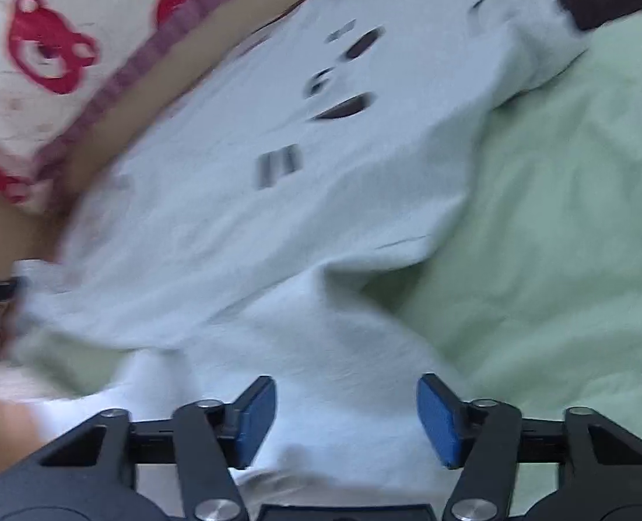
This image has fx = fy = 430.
### How much further from the lens than the point at (290,228) is the point at (95,199)? Answer in metres.
0.611 m

### need distance the point at (455,186) to the point at (560,144)
Answer in metres.
0.063 m

### How far away from the viewer does the point at (560,144) sit? Answer in metres.
0.200 m

### Where along the depth axis is the point at (455,186), counting from the camera? Answer in metres.
0.214 m

### hey which is further back, the point at (281,316) or the point at (183,42)
The point at (183,42)

### Tell me how far into the scene the point at (456,312) sits, measured from the camera. Answer in metres.
0.205 m

